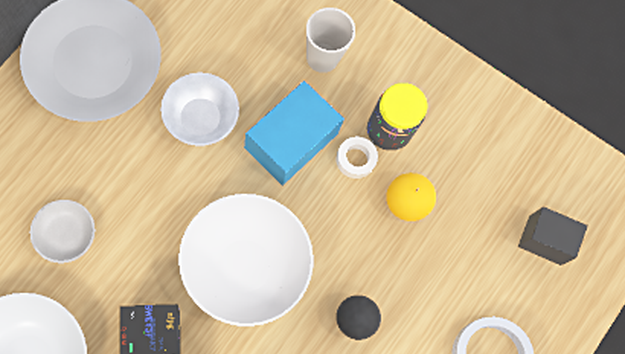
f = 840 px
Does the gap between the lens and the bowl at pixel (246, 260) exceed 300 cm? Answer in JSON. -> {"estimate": false}
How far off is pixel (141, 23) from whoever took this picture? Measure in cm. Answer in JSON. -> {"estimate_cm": 117.6}
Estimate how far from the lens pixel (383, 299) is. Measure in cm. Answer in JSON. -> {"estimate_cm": 112.0}
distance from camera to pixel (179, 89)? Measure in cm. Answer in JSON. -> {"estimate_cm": 115.0}
